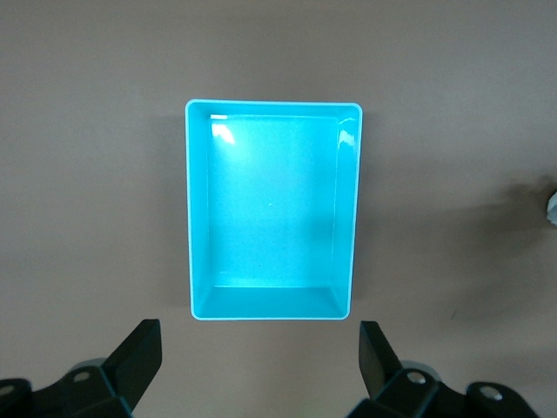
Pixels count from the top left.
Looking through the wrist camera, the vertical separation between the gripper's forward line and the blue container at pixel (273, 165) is 0.105 m up.
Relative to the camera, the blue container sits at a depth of 0.571 m.
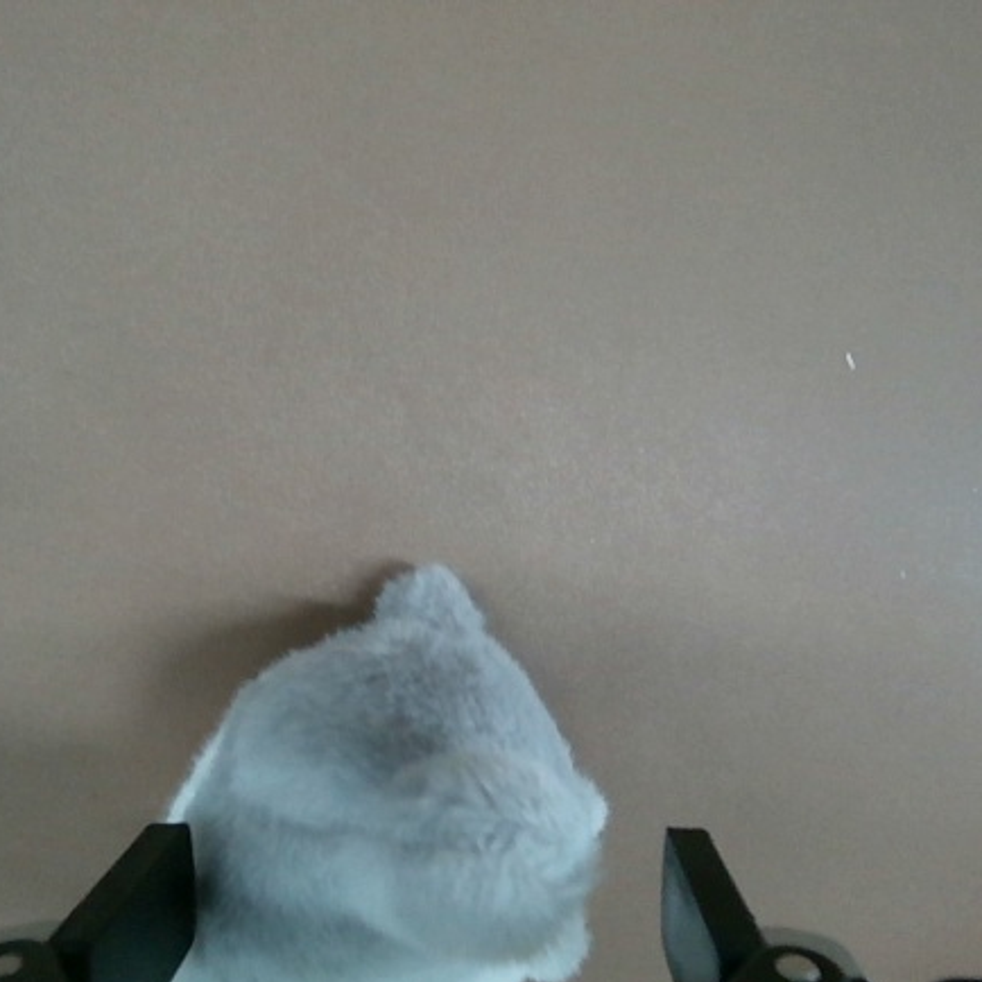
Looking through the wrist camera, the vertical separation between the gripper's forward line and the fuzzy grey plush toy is 0.023 m up.
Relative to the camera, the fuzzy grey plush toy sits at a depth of 0.138 m.
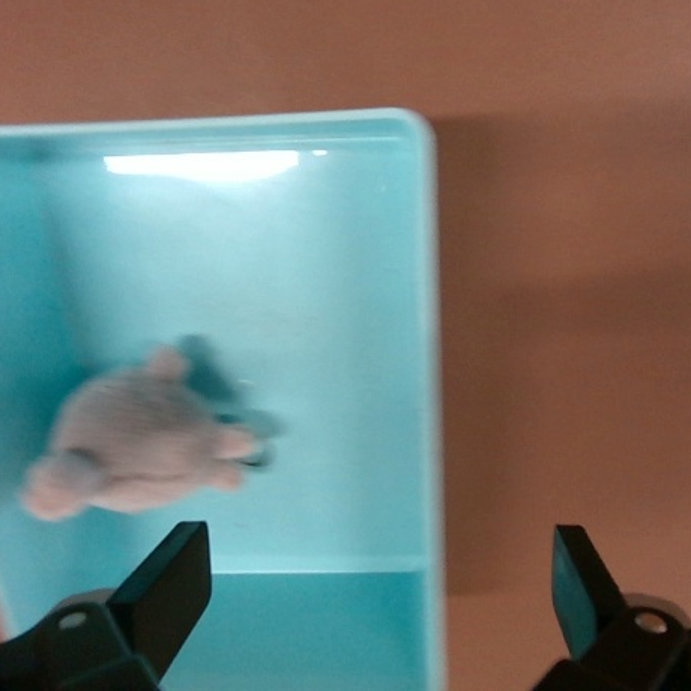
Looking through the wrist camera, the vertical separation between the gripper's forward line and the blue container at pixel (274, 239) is 0.104 m up.
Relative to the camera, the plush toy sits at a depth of 0.319 m.
